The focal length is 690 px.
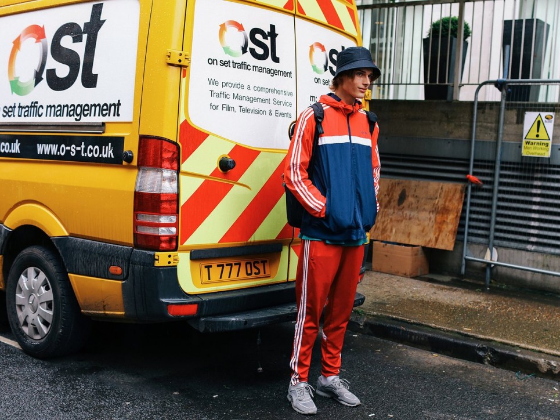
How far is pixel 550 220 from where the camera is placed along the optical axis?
6742mm

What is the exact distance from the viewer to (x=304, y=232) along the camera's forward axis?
410 cm

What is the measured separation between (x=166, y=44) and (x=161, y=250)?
1171mm

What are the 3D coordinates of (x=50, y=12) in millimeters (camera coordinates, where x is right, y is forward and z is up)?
(-1524, 4609, 1311)

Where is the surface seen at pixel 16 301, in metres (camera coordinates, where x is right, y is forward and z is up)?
(-1.85, 4.89, -0.65)

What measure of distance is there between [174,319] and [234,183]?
2.96ft

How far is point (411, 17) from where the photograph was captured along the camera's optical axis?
318 inches

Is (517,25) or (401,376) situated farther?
(517,25)

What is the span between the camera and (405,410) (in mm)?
4137

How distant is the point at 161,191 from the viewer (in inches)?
155

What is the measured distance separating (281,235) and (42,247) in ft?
5.29

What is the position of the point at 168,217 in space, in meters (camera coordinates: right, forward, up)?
(-0.64, 3.95, -0.04)

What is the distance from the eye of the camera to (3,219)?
16.1 feet

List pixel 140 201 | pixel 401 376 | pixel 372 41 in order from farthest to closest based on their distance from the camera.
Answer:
pixel 372 41 → pixel 401 376 → pixel 140 201

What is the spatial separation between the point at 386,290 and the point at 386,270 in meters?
0.81

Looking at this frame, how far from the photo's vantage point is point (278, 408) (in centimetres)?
413

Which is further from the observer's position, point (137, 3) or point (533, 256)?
point (533, 256)

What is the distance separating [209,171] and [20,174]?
148cm

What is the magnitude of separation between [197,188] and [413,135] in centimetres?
409

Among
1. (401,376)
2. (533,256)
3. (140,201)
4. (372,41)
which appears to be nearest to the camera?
(140,201)

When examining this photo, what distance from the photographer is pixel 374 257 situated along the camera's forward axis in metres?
7.51

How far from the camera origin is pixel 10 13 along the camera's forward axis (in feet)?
16.2

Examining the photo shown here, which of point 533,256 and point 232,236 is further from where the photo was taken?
point 533,256
